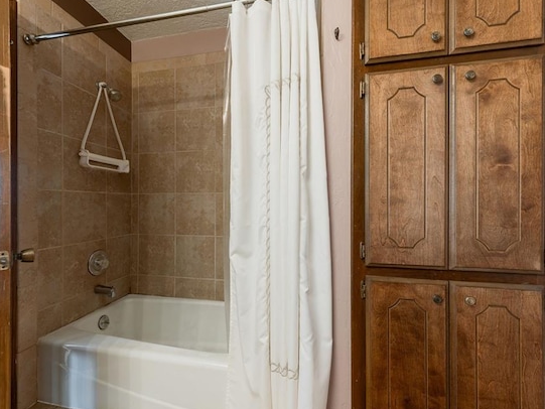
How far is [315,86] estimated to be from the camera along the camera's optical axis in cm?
123

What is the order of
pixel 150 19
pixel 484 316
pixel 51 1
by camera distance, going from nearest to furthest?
pixel 484 316, pixel 150 19, pixel 51 1

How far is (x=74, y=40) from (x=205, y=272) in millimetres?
1703

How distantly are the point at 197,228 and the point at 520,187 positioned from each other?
73.1 inches

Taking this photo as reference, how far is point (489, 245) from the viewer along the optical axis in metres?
1.06

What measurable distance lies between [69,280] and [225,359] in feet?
3.57

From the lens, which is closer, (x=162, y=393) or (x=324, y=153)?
(x=324, y=153)

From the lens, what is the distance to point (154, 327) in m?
2.31

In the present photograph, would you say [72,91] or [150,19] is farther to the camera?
[72,91]

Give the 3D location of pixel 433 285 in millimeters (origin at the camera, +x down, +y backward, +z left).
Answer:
(270, -1100, -535)

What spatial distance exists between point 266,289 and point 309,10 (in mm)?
1103

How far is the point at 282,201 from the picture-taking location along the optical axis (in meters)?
1.25

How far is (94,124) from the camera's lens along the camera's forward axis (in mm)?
2029

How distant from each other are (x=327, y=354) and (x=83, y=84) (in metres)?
2.04

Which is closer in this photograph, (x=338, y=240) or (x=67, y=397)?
(x=338, y=240)

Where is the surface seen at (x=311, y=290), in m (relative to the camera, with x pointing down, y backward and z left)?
(0.33, -1.24, -0.15)

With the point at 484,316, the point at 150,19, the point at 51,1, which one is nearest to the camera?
the point at 484,316

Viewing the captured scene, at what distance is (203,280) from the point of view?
2332 millimetres

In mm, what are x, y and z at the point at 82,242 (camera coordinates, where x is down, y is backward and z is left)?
(235, -1926, 1186)

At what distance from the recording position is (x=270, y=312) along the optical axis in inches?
49.9

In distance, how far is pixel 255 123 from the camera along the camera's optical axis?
130 cm

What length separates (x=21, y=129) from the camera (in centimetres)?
149

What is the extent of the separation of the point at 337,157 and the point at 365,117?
0.18 meters
